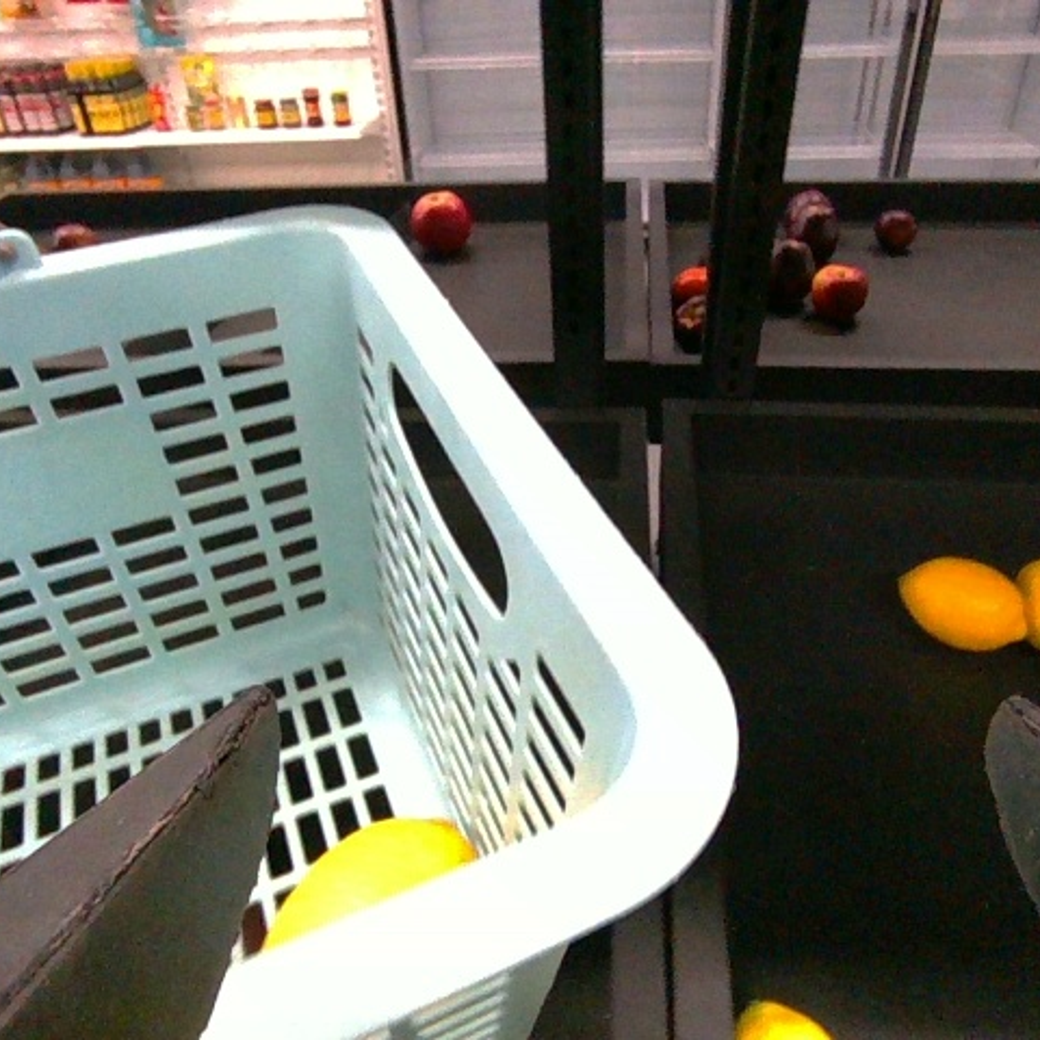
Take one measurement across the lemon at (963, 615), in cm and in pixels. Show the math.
Real size ~ 7.4 cm
Edges: (963, 557), (963, 648)
Size in pixels = 648 - 557 = 91 px
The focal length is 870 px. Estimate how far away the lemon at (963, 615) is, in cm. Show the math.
Distance = focal length * real size / size in pixels = 870 * 7.4 / 91 = 70.7 cm
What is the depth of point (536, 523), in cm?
19.9
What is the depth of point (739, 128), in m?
0.67
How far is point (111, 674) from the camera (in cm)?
36.5
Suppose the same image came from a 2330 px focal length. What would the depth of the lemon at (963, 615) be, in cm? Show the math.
Distance = focal length * real size / size in pixels = 2330 * 7.4 / 91 = 189.5 cm
